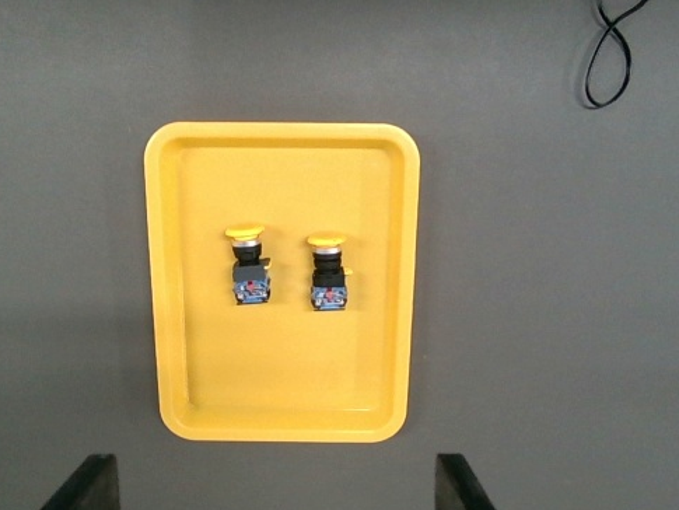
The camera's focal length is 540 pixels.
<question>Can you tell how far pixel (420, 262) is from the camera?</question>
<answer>Around 57.6cm.</answer>
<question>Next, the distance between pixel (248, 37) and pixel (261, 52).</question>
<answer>Around 1.9cm.</answer>
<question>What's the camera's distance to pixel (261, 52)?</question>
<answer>Around 53.2cm.</answer>
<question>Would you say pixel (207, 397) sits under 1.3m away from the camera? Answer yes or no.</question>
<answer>Yes.</answer>
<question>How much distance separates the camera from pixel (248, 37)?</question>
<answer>Around 52.9cm.</answer>
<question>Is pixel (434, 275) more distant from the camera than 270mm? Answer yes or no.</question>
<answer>Yes.</answer>
